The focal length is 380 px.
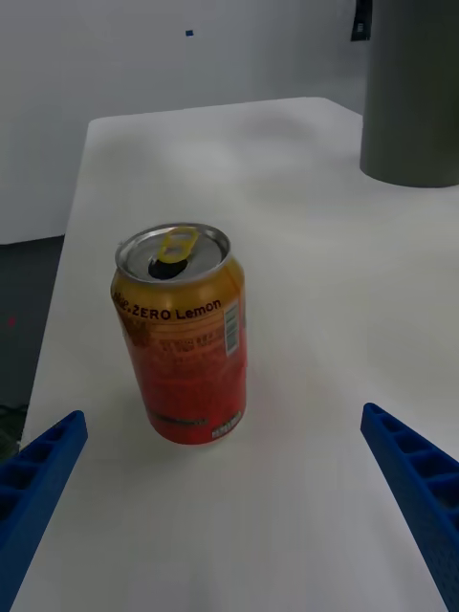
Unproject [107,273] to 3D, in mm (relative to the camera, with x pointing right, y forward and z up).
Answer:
(-124, 395, 38)

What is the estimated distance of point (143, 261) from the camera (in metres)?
0.18

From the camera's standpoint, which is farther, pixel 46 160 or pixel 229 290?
pixel 46 160

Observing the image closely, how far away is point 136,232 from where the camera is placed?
0.46 meters

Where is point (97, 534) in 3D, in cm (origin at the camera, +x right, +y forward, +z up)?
(-6.9, 20.0, -12.1)

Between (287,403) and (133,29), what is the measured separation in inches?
74.44

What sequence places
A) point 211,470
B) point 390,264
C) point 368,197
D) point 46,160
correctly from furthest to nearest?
point 46,160, point 368,197, point 390,264, point 211,470

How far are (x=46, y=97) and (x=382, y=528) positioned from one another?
2.06 meters

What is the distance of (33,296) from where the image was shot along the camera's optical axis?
1.76 meters

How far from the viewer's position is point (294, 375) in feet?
0.92

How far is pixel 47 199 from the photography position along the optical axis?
2.01 m

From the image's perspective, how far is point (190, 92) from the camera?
5.834 feet

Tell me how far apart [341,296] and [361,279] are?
39 mm

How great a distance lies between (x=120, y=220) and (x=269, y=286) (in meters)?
0.24

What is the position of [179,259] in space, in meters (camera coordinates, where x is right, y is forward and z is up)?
(-0.022, 0.181, 0.024)

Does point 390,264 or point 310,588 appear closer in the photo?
point 310,588

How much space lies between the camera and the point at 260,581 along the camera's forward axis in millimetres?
182

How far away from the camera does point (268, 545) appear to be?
0.635 ft

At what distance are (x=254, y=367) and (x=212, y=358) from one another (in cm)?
10.7

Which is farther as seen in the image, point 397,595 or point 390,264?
point 390,264

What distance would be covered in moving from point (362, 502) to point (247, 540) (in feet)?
0.22

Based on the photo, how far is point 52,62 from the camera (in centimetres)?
162.1

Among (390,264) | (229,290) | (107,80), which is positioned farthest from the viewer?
(107,80)
